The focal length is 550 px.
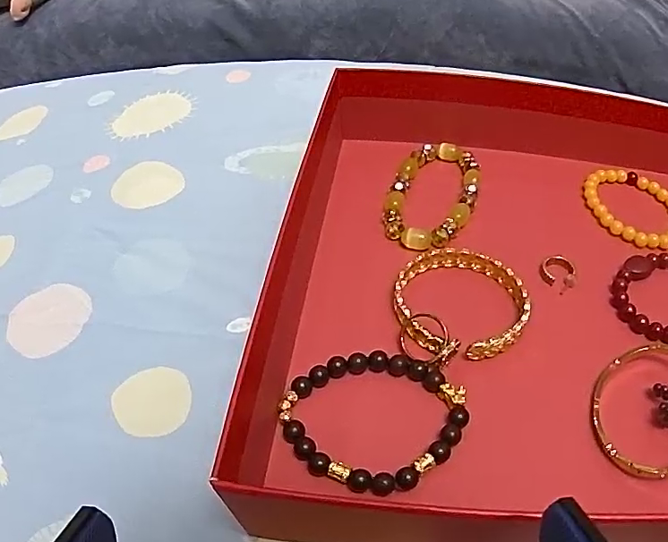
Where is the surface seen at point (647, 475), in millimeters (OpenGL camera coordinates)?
(117, -72, -170)

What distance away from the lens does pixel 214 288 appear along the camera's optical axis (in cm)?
25.2

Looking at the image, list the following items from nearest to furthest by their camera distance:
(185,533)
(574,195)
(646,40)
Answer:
(185,533)
(574,195)
(646,40)

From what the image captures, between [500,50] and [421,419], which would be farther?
[500,50]

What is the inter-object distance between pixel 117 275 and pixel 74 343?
0.04 metres

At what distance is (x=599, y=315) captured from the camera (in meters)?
0.23

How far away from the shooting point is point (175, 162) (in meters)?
0.33

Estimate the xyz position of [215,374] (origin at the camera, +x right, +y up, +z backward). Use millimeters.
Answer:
(-49, -42, -219)

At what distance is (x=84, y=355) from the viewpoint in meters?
0.23

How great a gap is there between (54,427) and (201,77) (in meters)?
0.31

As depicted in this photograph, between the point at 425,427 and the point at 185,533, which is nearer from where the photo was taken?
the point at 185,533

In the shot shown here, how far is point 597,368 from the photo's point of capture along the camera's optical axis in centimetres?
21.0

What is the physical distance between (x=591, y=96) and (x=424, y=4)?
1.790ft

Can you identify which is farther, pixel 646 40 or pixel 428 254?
pixel 646 40

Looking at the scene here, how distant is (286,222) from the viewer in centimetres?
20.8

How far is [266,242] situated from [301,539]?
0.495 ft

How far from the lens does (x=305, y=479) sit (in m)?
0.18

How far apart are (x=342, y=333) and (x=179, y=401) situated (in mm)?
73

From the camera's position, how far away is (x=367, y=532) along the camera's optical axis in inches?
5.80

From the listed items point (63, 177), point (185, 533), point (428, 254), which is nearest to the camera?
point (185, 533)

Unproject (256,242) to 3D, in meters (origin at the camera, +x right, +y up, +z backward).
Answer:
(-0.038, 0.014, -0.273)

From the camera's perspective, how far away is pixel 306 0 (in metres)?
0.76
